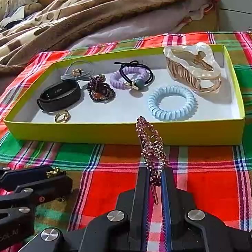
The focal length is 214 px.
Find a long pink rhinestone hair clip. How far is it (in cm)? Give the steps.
Pixel: (150, 146)
Opposite edges: (144, 160), (165, 155)
Apparent span = √((165 - 144)² + (160 - 155)²) = 22 px
Actual span ≈ 1.4 cm
Depth = focal length × actual span / apparent span = 214 × 1.4 / 22 = 13.6 cm
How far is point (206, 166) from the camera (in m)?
0.18
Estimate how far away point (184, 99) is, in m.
0.24
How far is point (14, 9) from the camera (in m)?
1.88
